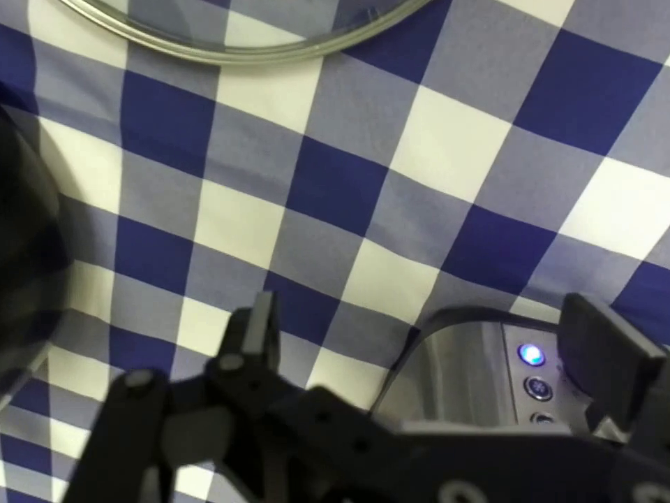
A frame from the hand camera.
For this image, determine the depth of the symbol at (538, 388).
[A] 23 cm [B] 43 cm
A
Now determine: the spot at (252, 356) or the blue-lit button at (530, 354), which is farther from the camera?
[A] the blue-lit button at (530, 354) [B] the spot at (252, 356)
A
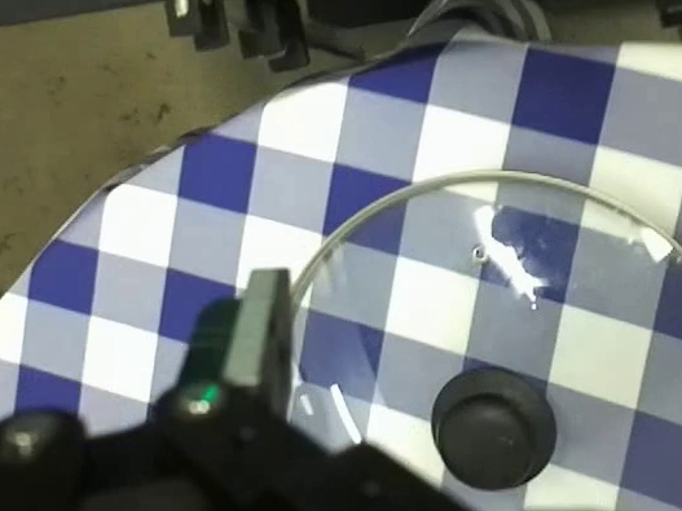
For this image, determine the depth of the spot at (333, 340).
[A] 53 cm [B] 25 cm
A
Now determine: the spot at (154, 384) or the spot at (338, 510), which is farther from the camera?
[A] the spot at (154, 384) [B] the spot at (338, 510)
A
